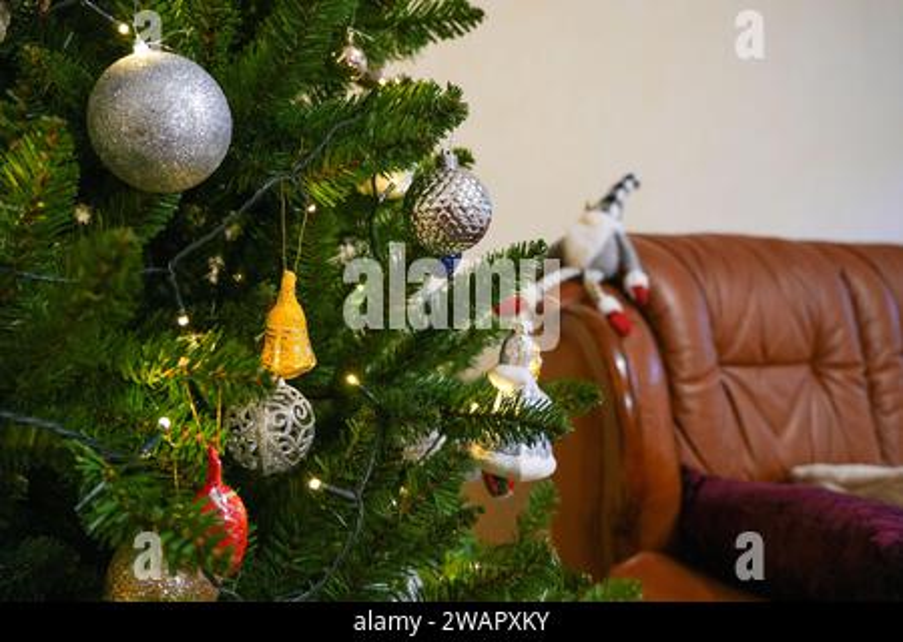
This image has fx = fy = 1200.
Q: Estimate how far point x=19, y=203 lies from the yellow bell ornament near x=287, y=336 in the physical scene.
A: ~0.184 m
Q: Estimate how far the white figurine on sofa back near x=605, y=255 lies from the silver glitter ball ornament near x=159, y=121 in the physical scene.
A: ~1.073 m
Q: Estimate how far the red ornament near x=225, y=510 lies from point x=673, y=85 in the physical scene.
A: ~1.590 m
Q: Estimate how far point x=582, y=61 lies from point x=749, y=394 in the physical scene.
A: ~0.604 m
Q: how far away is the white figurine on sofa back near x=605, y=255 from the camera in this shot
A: I'd say 1.667 m.
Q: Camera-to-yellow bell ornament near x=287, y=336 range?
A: Roughly 0.720 m from the viewpoint.
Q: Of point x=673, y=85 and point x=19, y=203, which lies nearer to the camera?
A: I'd say point x=19, y=203.
